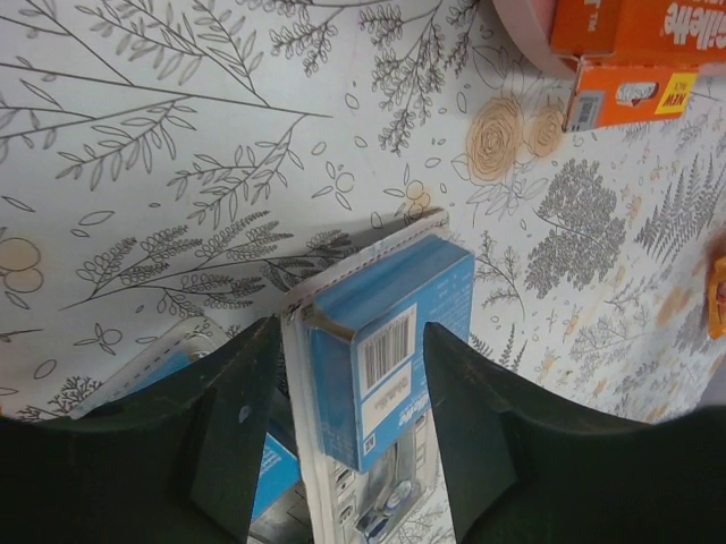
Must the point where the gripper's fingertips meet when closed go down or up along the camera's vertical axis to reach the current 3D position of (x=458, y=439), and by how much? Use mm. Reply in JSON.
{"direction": "down", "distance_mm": 19}

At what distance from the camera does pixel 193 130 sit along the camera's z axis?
133 mm

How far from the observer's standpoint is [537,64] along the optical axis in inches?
7.08

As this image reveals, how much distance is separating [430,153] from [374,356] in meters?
0.090

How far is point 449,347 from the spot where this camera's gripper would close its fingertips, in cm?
4.3

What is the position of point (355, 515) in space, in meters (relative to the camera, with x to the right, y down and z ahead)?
(0.001, 0.124, 0.230)

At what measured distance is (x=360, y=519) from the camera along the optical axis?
0.233 metres

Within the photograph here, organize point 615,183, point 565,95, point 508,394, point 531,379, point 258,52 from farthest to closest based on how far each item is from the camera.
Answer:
point 531,379
point 615,183
point 565,95
point 258,52
point 508,394

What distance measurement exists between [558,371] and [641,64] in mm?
248

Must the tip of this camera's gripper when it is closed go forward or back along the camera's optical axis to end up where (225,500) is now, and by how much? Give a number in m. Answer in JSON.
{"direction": "back", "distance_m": 0.057}

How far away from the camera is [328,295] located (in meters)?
0.159

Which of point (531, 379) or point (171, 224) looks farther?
point (531, 379)

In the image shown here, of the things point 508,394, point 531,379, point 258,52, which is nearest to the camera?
point 508,394

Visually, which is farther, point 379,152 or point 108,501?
point 379,152

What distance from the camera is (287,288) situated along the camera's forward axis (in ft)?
0.572

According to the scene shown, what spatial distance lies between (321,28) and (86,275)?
0.106 meters

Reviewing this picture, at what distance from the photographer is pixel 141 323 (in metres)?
0.146

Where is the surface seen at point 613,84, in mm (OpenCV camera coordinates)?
(100, -74, 170)

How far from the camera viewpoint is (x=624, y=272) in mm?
356

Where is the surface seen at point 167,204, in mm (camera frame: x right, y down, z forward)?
(-58, -22, 137)

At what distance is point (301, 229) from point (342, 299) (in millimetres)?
32

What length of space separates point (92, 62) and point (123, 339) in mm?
82

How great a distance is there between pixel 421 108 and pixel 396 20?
3.4cm

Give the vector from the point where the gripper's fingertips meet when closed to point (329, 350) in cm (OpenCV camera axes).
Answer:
(-0.7, 0.7, 0.1)

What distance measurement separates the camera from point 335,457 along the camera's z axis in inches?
7.05

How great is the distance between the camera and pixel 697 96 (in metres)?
0.311
